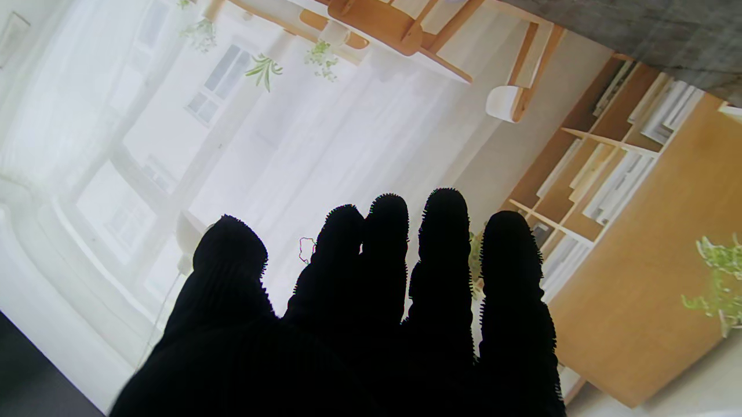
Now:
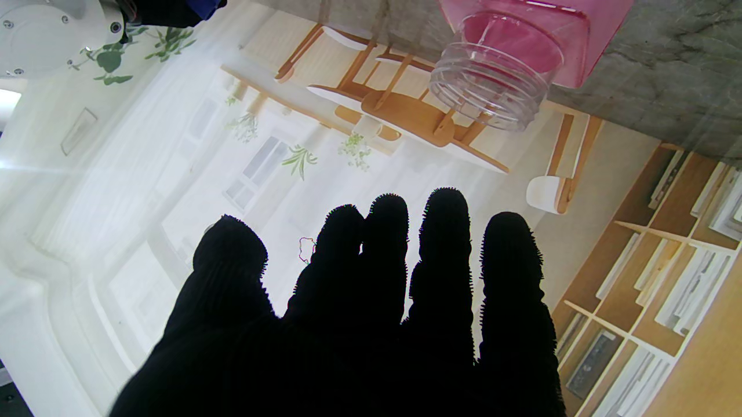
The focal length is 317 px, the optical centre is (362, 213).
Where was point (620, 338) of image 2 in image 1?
[552, 229]
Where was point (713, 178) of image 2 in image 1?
[653, 87]
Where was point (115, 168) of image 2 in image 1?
[61, 82]
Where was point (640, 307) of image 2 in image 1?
[571, 202]
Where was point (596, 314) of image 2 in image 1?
[534, 209]
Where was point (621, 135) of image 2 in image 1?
[579, 44]
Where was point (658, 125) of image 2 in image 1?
[612, 33]
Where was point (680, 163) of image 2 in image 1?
[627, 73]
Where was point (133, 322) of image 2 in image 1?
[107, 239]
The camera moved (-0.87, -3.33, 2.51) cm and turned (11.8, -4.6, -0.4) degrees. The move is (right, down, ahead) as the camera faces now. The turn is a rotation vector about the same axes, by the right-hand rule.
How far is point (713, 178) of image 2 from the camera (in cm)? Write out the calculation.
Match in image 1: (653, 87)
Lens distortion: too large to triangulate
Estimated depth ≈ 34.7 cm
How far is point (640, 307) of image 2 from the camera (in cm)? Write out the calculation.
Match in image 1: (571, 202)
Lens distortion: small
With the camera's turn undone = (571, 202) rotated by (-11.8, 4.6, 0.4) degrees = (613, 271)
Shift in y = 271 − 307 = -36 px
Pixels from centre = 271 − 213 = 58 px
Depth = (focal length × move down − pixels from centre × move ahead) ÷ shift = (317 × (-3.33) − 58 × 2.51) ÷ (-36) = (-1055.61 − 145.58) ÷ (-36) = -1201.19 ÷ (-36) = 33.4 cm
